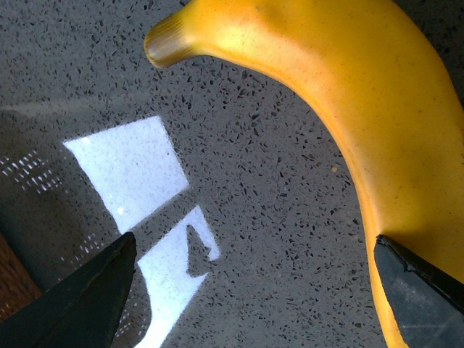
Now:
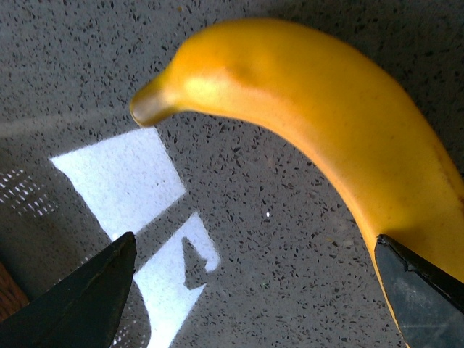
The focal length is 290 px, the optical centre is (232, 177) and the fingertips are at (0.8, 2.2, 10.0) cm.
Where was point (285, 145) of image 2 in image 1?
[309, 111]
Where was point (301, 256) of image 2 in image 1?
[317, 234]
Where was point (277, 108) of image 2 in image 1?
[303, 60]
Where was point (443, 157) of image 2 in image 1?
out of view
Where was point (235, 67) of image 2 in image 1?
[265, 8]
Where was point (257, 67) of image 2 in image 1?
[290, 11]
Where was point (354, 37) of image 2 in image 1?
out of view
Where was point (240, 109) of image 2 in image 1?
[262, 57]
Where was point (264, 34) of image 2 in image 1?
out of view
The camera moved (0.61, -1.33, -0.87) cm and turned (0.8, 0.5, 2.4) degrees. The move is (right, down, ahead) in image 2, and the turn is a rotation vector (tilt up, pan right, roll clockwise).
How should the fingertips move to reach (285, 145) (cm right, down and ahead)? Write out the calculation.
Match in image 1: (309, 111)
Lens distortion: small
Without the rotation = (309, 111) rotated by (-0.8, -0.5, -2.4) degrees = (303, 112)
Disparity in y = 112 − 145 = -33 px
Pixels from centre = 112 − 177 = -65 px
Depth = (focal length × move down − pixels from centre × move ahead) ÷ disparity = (290 × (-1.33) − (-65) × (-0.87)) ÷ (-33) = (-385.7 − 56.55) ÷ (-33) = -442.25 ÷ (-33) = 13.4 cm
Right of the camera = (x − centre x) × depth ÷ focal length = (285 − 232) × 13.4 ÷ 290 = 2.4 cm
Down from the camera = (y − centre y) × depth ÷ focal length = (145 − 177) × 13.4 ÷ 290 = -1.5 cm
Offset = (right, down, depth) − fingertips = (2.4, -1.5, 13.4) − (0.8, 2.2, 10.0) = (1.6, -3.7, 3.4) cm
Between the fingers? no
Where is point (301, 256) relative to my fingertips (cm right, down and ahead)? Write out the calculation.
Match in image 1: (317, 234)
Lens distortion: small
Without the rotation = (317, 234) rotated by (-0.8, -0.5, -2.4) degrees = (317, 235)
Disparity in y = 235 − 256 = -21 px
Pixels from centre = 235 − 177 = 58 px
Depth = (focal length × move down − pixels from centre × move ahead) ÷ disparity = (290 × (-1.33) − 58 × (-0.87)) ÷ (-21) = (-385.7 − (-50.46)) ÷ (-21) = -335.24 ÷ (-21) = 16.0 cm
Right of the camera = (x − centre x) × depth ÷ focal length = (301 − 232) × 16.0 ÷ 290 = 3.8 cm
Down from the camera = (y − centre y) × depth ÷ focal length = (256 − 177) × 16.0 ÷ 290 = 4.4 cm
Offset = (right, down, depth) − fingertips = (3.8, 4.4, 16.0) − (0.8, 2.2, 10.0) = (3.0, 2.2, 6.0) cm
Between the fingers? no
